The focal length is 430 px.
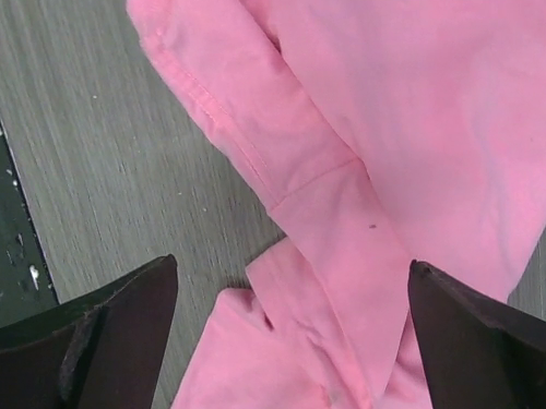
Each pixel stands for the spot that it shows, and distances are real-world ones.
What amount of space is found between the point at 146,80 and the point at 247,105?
6.5 cm

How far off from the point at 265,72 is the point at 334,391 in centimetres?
19.6

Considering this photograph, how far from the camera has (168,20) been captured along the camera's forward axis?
0.232 m

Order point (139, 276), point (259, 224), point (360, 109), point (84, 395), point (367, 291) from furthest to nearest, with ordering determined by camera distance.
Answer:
point (259, 224) > point (367, 291) > point (360, 109) > point (139, 276) > point (84, 395)

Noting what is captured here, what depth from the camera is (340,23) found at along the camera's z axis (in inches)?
8.74

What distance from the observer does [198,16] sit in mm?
230

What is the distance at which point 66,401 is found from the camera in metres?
0.081

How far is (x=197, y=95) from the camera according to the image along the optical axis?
24.4 cm

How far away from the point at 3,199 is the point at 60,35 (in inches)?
4.12

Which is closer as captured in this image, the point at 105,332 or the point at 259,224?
the point at 105,332

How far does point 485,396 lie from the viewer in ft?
0.277

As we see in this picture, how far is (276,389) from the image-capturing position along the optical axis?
29.1cm

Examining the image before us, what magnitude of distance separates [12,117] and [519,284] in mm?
347

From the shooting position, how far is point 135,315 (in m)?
0.113

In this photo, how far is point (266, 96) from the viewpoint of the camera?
0.239m

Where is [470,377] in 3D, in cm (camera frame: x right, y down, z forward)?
(4.4, 3.9, 9.2)

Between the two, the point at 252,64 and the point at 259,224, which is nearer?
the point at 252,64

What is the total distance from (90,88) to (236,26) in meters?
0.096

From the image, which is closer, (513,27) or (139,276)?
(139,276)

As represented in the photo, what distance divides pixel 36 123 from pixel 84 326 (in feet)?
0.705

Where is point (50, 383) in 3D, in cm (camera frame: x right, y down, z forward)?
(-3.9, 3.2, 7.6)

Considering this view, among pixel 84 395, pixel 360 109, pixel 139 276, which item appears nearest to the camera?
pixel 84 395

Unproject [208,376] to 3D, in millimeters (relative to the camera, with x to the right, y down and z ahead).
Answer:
(-45, 120, 295)
